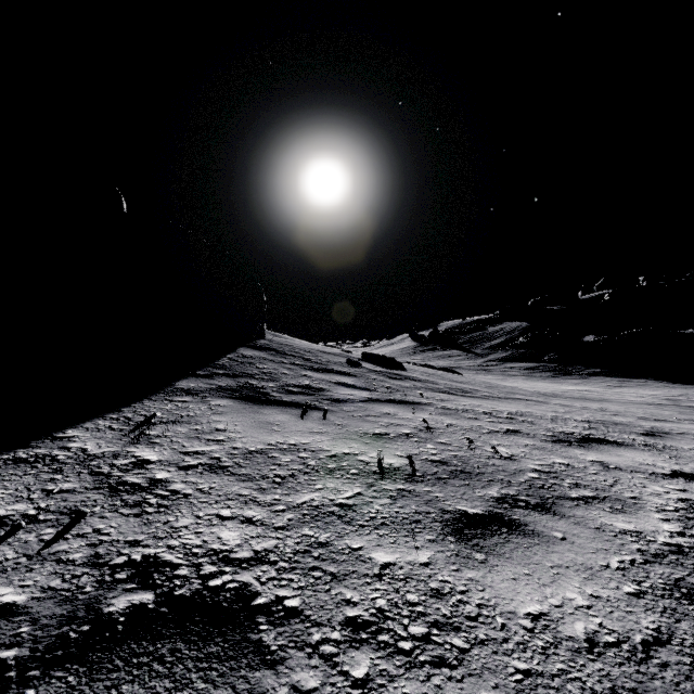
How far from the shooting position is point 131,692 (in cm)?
79

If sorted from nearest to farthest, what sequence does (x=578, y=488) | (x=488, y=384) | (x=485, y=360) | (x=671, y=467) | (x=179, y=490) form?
1. (x=179, y=490)
2. (x=578, y=488)
3. (x=671, y=467)
4. (x=488, y=384)
5. (x=485, y=360)

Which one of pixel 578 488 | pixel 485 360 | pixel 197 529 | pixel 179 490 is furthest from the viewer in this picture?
pixel 485 360

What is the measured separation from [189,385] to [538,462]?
3.81 m

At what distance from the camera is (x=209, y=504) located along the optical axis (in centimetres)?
164

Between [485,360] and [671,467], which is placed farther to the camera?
[485,360]

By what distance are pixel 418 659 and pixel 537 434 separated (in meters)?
3.27

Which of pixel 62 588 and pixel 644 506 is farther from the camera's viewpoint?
pixel 644 506

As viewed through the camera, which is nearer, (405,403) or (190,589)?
(190,589)

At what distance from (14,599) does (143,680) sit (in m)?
0.54

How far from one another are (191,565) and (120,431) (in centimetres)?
179

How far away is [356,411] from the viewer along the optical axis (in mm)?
3924

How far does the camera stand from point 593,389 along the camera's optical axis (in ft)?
69.2

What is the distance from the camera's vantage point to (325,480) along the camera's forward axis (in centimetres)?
202

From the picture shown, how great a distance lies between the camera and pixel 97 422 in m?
2.75

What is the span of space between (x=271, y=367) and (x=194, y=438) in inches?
139

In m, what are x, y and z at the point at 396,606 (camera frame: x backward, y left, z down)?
(-1.11, -0.16, 0.83)

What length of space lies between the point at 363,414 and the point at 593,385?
25.7 meters

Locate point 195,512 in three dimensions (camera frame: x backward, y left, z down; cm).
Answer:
(-157, 68, 75)

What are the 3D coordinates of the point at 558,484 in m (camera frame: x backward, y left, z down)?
(-2.27, -1.39, 0.90)

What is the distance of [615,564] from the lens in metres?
1.43

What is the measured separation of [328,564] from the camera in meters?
1.28

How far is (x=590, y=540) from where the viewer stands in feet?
5.26
